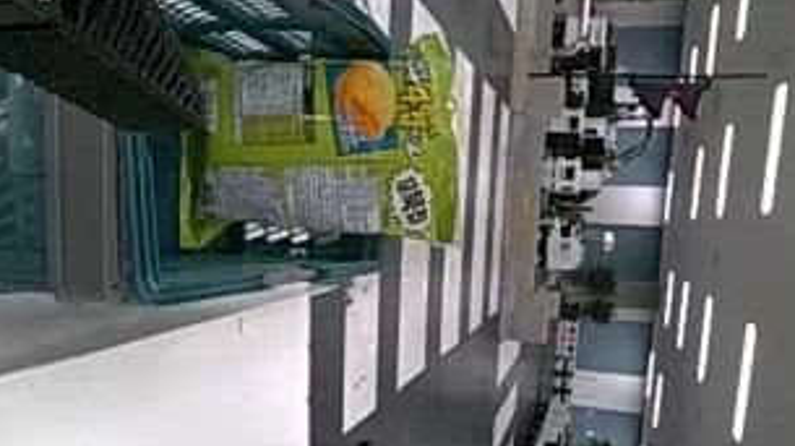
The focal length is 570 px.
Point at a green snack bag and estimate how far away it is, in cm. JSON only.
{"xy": [324, 152], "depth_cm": 43.8}
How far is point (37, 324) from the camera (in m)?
0.371
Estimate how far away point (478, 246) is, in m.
5.263
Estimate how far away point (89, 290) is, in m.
0.245
